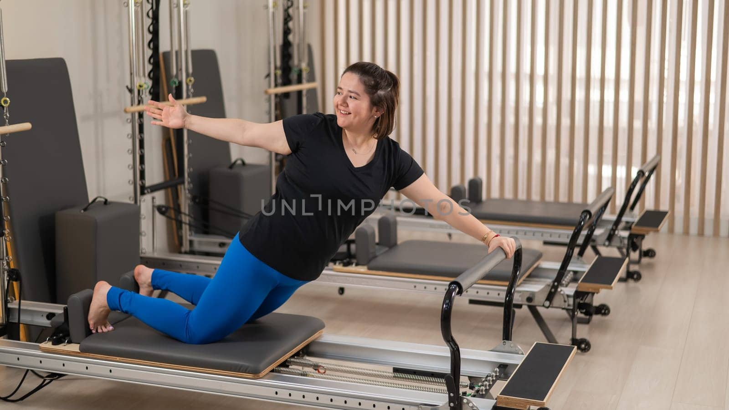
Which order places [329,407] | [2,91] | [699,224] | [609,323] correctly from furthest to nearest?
[699,224] → [609,323] → [2,91] → [329,407]

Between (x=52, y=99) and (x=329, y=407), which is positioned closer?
(x=329, y=407)

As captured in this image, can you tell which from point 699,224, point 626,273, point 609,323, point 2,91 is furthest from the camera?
point 699,224

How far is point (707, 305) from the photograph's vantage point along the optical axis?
3.90 metres

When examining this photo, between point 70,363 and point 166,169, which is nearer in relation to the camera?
point 70,363

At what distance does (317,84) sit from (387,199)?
941 millimetres

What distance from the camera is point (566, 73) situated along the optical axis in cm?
558

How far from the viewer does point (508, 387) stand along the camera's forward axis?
7.25ft

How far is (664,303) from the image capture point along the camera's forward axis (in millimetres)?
3934

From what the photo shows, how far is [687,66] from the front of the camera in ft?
17.4

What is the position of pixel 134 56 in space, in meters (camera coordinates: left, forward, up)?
(1.02, 3.73, 0.66)

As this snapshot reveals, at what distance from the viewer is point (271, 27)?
488cm

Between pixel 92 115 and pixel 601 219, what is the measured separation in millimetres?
2756

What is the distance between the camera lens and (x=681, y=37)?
5.28 metres

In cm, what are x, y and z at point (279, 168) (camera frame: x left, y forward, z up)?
(56, 554, 24)

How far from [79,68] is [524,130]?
119 inches

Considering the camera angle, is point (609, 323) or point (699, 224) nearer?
point (609, 323)

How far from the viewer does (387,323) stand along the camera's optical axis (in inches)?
146

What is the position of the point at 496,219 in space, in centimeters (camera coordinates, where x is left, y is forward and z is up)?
(-70, 449, -8)

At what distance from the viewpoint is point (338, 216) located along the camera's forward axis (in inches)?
92.0

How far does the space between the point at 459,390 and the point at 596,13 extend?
3.86 m

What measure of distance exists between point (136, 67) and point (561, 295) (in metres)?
2.12

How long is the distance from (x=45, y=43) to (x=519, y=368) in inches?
98.9
